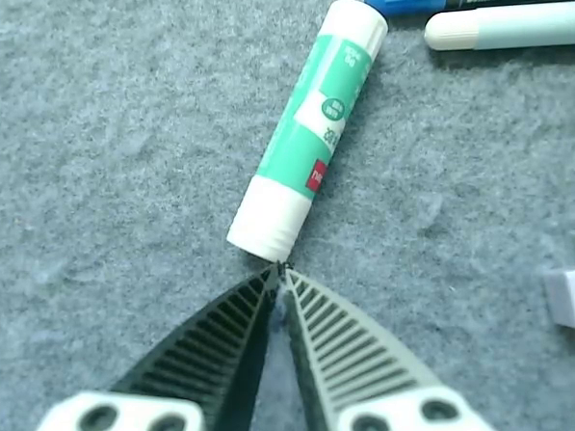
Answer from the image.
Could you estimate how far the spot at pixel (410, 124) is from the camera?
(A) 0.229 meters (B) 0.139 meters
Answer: B
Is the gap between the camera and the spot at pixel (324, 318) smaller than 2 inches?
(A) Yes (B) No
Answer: B
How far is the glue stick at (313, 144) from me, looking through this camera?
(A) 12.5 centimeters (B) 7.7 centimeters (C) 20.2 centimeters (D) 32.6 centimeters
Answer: A
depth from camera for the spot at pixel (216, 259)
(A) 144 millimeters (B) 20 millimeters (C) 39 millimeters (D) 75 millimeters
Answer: A
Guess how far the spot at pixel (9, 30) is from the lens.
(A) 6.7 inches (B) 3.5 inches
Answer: A
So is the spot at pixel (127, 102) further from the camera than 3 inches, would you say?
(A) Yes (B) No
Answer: A
